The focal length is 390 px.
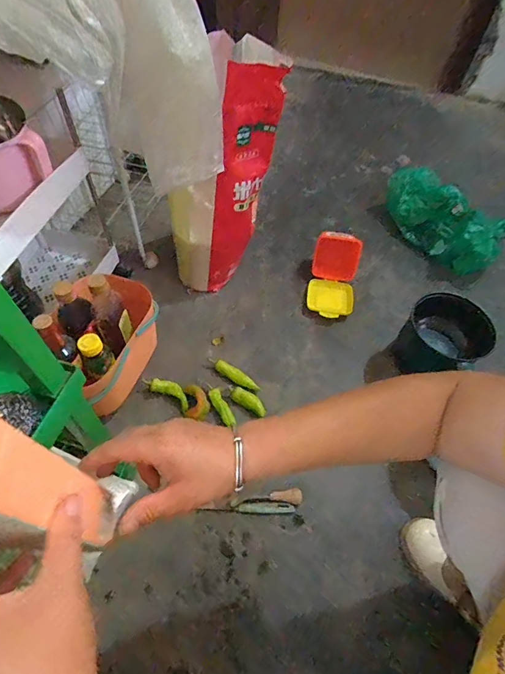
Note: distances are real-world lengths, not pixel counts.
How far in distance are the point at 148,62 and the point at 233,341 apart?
1.812ft

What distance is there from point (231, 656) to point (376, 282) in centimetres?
84.1

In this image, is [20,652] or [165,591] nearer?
[20,652]

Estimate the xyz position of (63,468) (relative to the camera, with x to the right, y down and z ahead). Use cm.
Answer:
(-13.9, 9.7, 28.4)

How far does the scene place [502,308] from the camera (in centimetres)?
107.3

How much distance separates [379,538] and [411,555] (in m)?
0.055

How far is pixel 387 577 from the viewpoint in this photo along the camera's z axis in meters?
0.644

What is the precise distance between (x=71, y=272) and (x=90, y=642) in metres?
0.864

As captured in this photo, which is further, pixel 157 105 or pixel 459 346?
pixel 459 346

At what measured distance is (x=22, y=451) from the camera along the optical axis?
9.43 inches

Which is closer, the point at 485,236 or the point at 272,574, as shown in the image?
the point at 272,574

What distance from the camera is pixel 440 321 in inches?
32.95

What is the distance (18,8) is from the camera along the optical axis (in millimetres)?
395

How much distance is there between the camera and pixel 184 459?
32.3cm

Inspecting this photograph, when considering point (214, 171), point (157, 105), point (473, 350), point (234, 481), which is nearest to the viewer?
point (234, 481)

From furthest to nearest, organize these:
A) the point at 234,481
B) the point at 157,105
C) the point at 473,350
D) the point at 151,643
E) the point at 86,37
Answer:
the point at 473,350 > the point at 157,105 > the point at 151,643 > the point at 86,37 > the point at 234,481

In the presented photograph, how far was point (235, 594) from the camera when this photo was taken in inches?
24.84

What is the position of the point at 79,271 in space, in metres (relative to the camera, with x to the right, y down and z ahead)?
(-0.429, -0.163, 0.953)

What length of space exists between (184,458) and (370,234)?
92.6cm

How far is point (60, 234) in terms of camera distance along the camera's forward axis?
0.994 m

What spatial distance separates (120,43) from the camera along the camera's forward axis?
1.743ft

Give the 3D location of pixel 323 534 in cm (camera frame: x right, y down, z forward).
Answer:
(12.6, 34.8, 68.3)

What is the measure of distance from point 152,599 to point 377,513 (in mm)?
403
